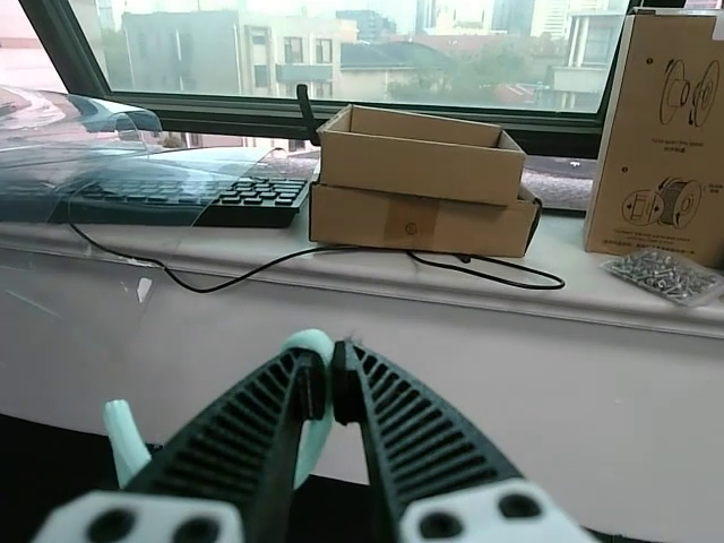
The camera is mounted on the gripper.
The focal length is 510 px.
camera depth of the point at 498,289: 34.9 centimetres.
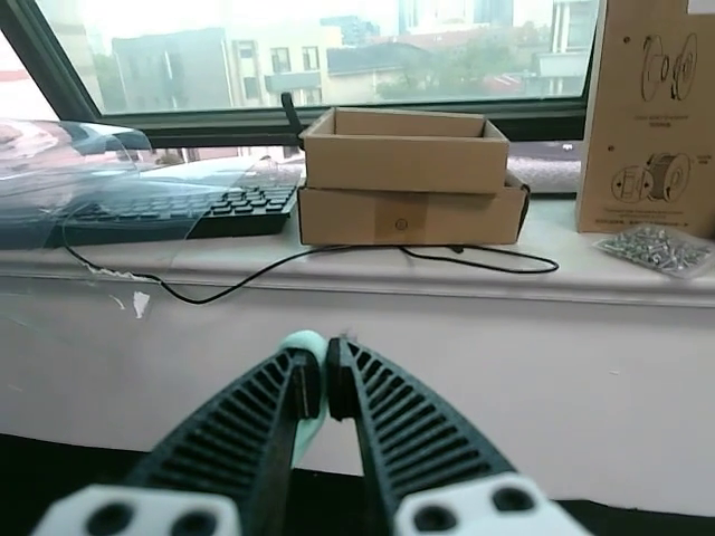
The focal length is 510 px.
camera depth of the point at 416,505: 7.6 centimetres.
